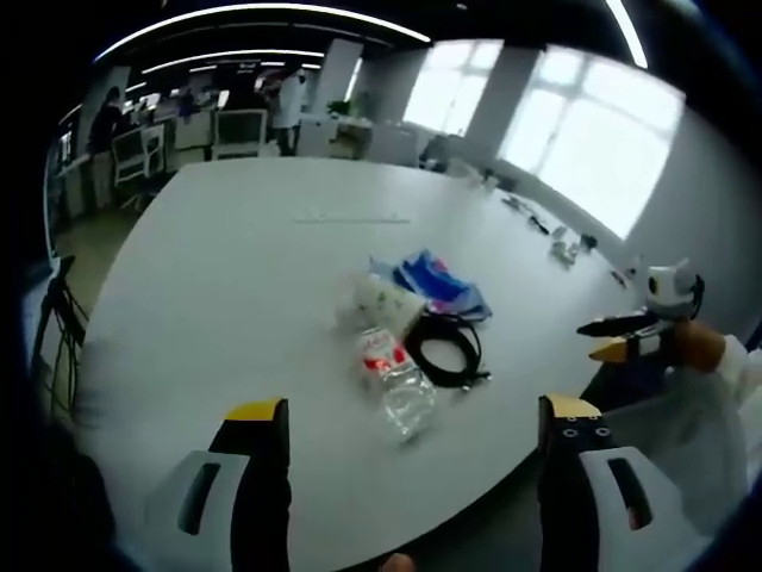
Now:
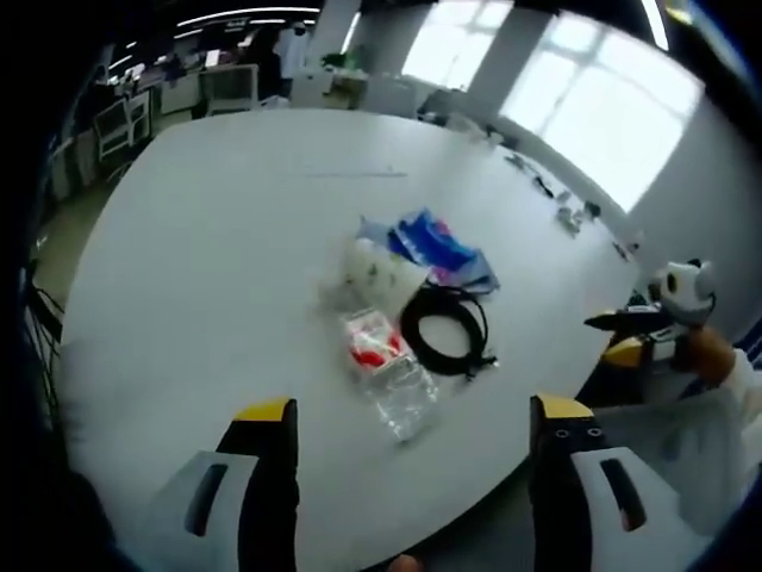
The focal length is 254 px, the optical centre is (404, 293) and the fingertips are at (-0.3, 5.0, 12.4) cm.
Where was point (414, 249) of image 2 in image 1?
[416, 285]
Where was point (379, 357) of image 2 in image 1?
[388, 364]
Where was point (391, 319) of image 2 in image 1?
[396, 337]
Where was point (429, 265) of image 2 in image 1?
[428, 297]
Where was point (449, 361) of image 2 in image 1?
[448, 375]
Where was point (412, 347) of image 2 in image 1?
[416, 361]
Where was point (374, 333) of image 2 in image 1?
[382, 345]
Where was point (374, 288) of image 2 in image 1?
[383, 312]
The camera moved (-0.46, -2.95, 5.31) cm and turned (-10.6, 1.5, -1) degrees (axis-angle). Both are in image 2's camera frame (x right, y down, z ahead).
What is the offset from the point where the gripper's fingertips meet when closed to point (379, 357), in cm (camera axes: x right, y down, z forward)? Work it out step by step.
Match in image 1: (388, 364)
Lens distortion: small
With the camera's turn undone = (388, 364) rotated by (10.6, -1.5, 1) degrees = (381, 315)
Disparity in y = 315 − 357 = -42 px
Pixels from centre = 315 − 293 = 22 px
Depth = (focal length × move down − pixels from centre × move ahead) / disparity = (254 × (-2.95) − 22 × 5.31) / (-42) = (-749.3 − 116.82) / (-42) = -866.12 / (-42) = 20.6 cm
Right of the camera = (x − centre x) × depth / focal length = (379 − 404) × 20.6 / 254 = -2.0 cm
Down from the camera = (y − centre y) × depth / focal length = (357 − 293) × 20.6 / 254 = 5.2 cm
Offset = (right, down, depth) − fingertips = (-2.0, 5.2, 20.6) − (-0.3, 5.0, 12.4) = (-1.7, 0.2, 8.2) cm
Would the fingertips close on that exact spot? no
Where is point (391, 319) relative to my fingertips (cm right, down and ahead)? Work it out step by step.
Match in image 1: (396, 337)
Lens distortion: small
With the camera's turn undone = (396, 337) rotated by (10.6, -1.5, 1) degrees = (389, 289)
Disparity in y = 289 − 319 = -30 px
Pixels from centre = 289 − 293 = -4 px
Depth = (focal length × move down − pixels from centre × move ahead) / disparity = (254 × (-2.95) − (-4) × 5.31) / (-30) = (-749.3 − (-21.24)) / (-30) = -728.06 / (-30) = 24.3 cm
Right of the camera = (x − centre x) × depth / focal length = (391 − 404) × 24.3 / 254 = -1.2 cm
Down from the camera = (y − centre y) × depth / focal length = (319 − 293) × 24.3 / 254 = 2.5 cm
Offset = (right, down, depth) − fingertips = (-1.2, 2.5, 24.3) − (-0.3, 5.0, 12.4) = (-0.9, -2.5, 11.9) cm
Would the fingertips close on that exact spot? no
